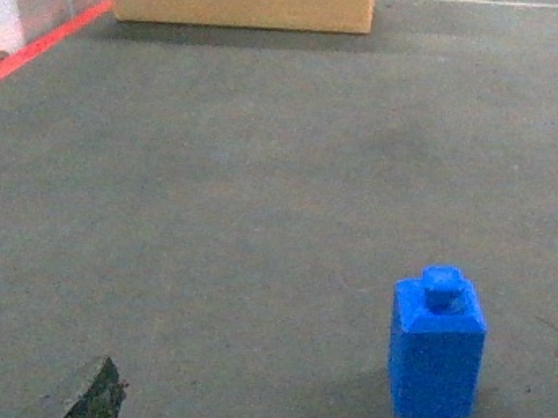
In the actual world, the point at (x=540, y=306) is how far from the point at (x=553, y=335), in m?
Approx. 0.035 meters.
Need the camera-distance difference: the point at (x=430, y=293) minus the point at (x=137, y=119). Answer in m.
Approx. -0.468 meters.
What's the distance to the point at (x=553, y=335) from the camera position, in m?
Approx. 0.431 meters.
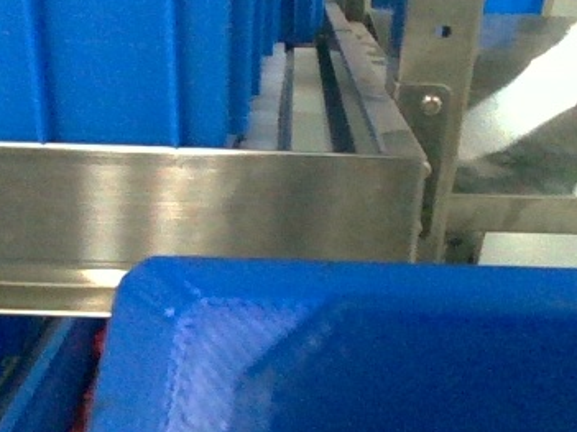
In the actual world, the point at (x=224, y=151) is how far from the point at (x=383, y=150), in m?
Approx. 0.080 meters.
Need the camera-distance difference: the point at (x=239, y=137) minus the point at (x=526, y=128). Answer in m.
Approx. -0.353 meters.
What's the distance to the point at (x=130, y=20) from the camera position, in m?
Approx. 0.305 meters.
